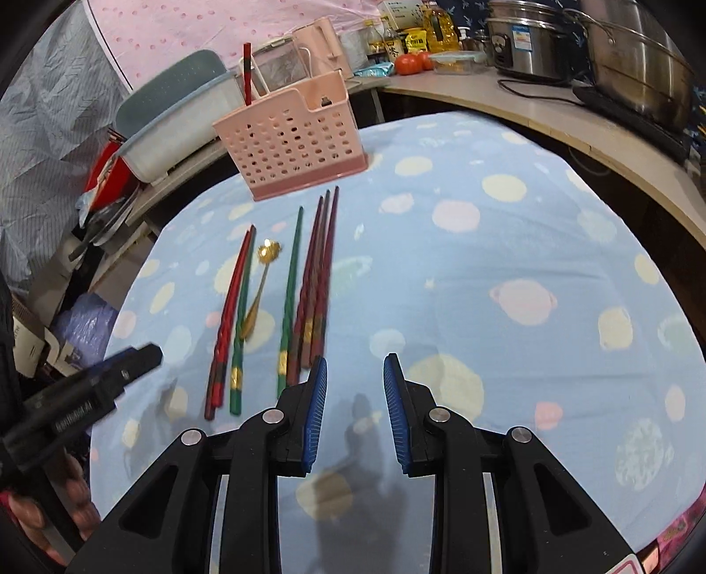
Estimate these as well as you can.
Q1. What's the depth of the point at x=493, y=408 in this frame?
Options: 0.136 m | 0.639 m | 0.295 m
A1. 0.136 m

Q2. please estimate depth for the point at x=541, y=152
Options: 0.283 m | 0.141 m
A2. 0.283 m

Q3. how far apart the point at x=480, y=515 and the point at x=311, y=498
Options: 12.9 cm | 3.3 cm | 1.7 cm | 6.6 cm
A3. 12.9 cm

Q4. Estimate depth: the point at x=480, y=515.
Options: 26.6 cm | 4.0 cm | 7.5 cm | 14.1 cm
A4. 4.0 cm

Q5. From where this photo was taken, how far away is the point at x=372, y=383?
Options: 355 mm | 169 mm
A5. 169 mm

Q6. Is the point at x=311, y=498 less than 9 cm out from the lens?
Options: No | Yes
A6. No

